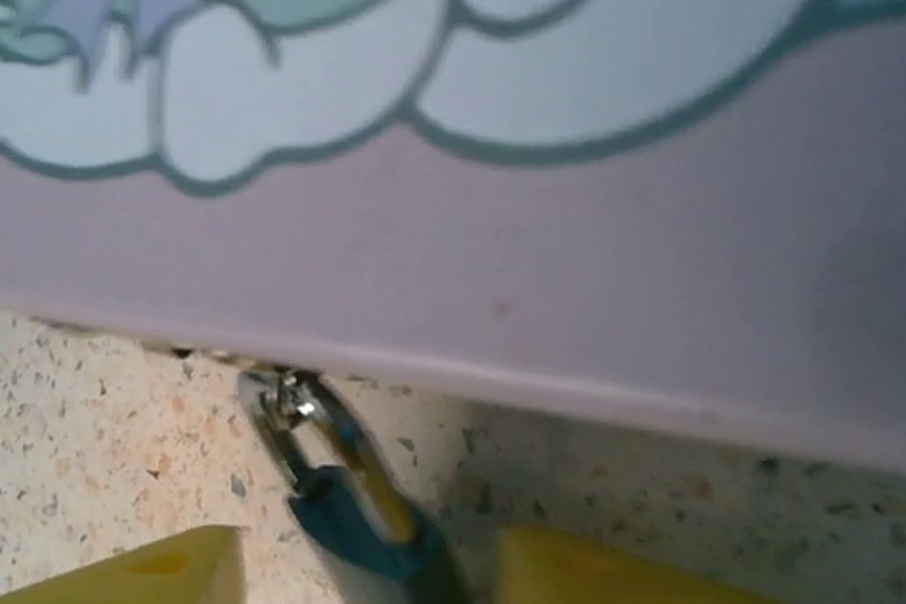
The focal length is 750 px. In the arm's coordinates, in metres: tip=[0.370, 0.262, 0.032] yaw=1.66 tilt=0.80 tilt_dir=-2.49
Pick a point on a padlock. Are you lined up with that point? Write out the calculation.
Padlock: pixel (385, 553)
Where the gripper would land if lowered straight down: (367, 562)
Gap right in the image ≈ 0.006 m
Gap up in the image ≈ 0.002 m
Image right, in the arm's axes = (cos(yaw), sin(yaw)) = (cos(1.66), sin(1.66)) = (-0.089, 0.996)
Image up, in the arm's axes = (-sin(yaw), cos(yaw)) = (-0.996, -0.089)
Move = gap right × image right + gap up × image up = 0.006 × (-0.089, 0.996) + 0.002 × (-0.996, -0.089) = (-0.003, 0.006) m
Target = tip + move = (0.370, 0.262) + (-0.003, 0.006) = (0.367, 0.268) m
Distance to move = √((-0.003)² + 0.006²) = 0.007 m
Lined up (within 0.02 m)? 0.007 < 0.02, so yes
